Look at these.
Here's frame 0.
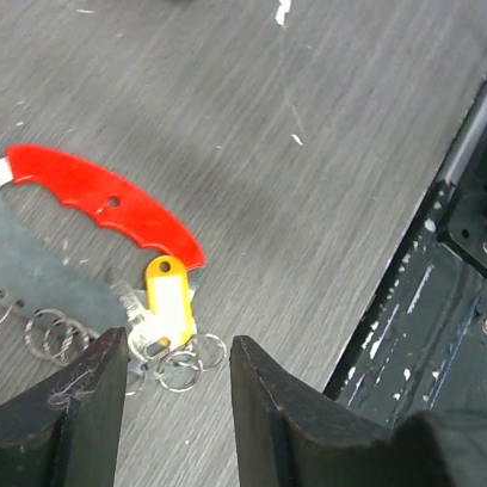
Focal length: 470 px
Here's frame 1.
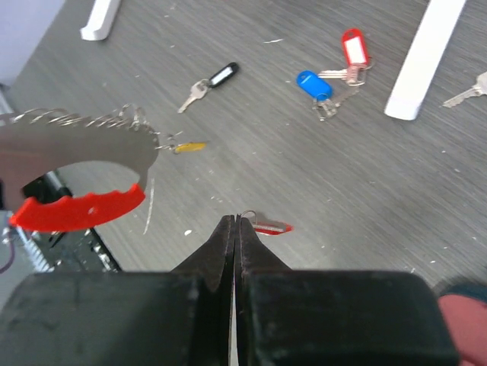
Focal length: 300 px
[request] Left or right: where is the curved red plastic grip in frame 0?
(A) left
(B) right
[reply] A
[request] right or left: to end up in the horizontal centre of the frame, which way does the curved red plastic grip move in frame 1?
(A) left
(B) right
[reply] B
